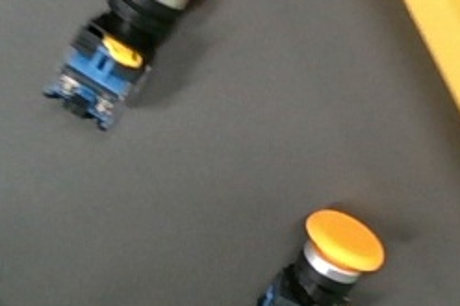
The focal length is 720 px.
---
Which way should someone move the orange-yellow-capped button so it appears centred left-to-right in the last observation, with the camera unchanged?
left

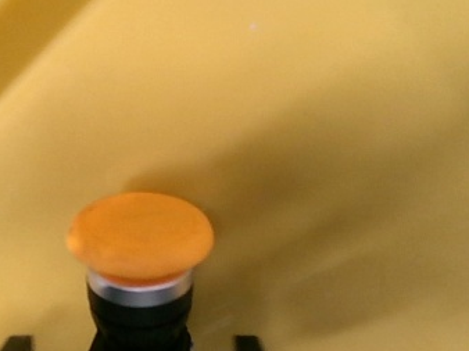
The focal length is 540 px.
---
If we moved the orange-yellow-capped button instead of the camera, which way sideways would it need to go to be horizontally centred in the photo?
right

